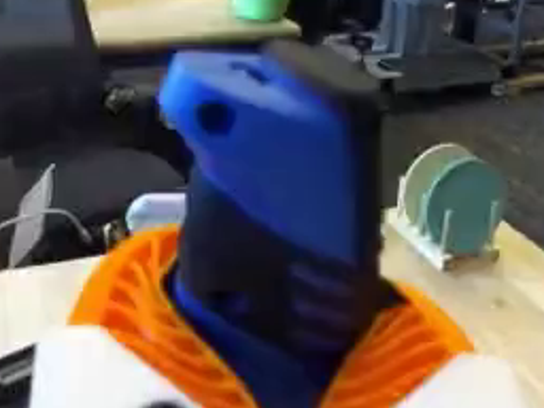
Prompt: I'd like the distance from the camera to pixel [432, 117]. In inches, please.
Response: 161.4

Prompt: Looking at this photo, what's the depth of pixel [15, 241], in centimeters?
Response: 104.6

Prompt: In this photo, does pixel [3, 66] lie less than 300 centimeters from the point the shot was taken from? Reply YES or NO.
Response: YES.

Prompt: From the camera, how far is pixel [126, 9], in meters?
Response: 2.856

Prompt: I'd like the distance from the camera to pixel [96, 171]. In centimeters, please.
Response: 197.7

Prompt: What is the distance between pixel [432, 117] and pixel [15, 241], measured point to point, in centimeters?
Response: 331.5

